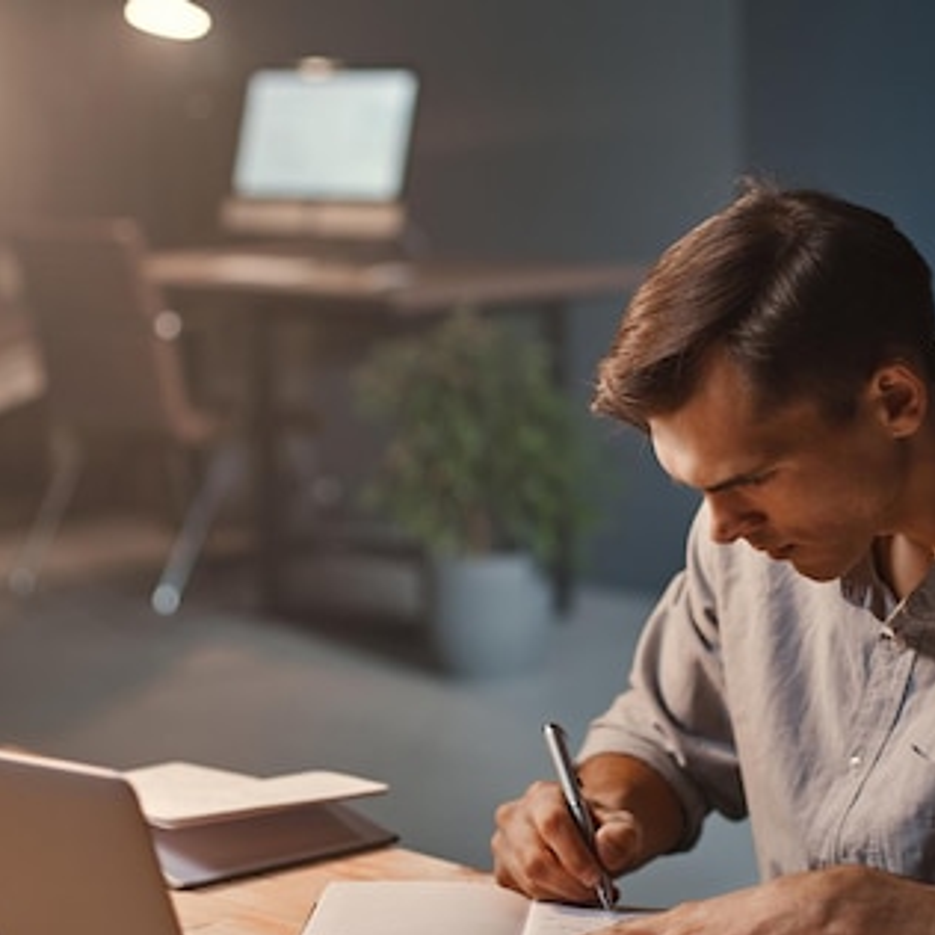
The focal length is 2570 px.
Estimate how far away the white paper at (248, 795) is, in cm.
222.1
